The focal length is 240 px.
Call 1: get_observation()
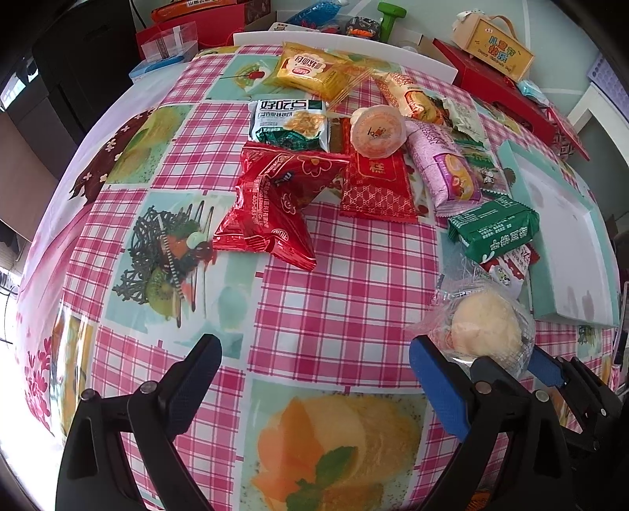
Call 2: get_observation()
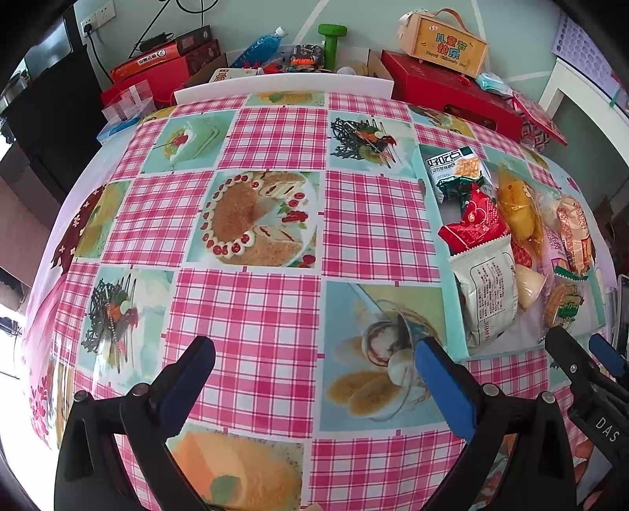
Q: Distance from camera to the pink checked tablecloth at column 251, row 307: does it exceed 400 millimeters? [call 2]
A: nope
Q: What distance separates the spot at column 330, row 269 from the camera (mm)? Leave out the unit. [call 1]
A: 157
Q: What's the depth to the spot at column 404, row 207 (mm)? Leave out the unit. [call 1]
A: 171
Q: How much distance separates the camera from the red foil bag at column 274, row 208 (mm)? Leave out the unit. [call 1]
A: 120
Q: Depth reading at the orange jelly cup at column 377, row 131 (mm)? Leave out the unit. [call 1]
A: 159
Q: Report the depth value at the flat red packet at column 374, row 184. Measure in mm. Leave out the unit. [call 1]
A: 171
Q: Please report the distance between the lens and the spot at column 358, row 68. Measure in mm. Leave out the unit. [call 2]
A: 402
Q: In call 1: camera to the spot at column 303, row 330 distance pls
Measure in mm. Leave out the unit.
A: 143
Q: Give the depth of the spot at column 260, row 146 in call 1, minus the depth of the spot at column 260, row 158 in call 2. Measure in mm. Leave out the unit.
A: -102
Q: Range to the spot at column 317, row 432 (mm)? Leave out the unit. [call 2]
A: 140
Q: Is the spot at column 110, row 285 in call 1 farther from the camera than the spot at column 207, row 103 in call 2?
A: nope
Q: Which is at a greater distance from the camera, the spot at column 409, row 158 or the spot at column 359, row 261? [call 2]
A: spot at column 409, row 158
